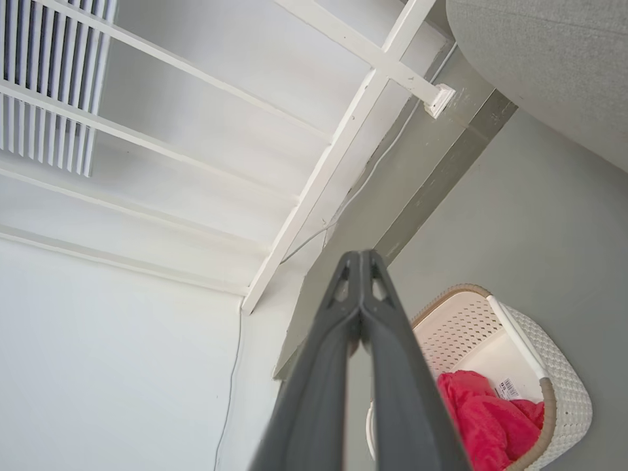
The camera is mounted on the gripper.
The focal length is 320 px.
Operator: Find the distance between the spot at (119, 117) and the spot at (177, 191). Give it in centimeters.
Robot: Straight line: 25.5 cm.
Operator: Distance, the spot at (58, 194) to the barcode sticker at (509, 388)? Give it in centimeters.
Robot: Looks like 115.7 cm.
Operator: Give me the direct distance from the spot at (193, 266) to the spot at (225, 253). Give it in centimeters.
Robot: About 10.5 cm.
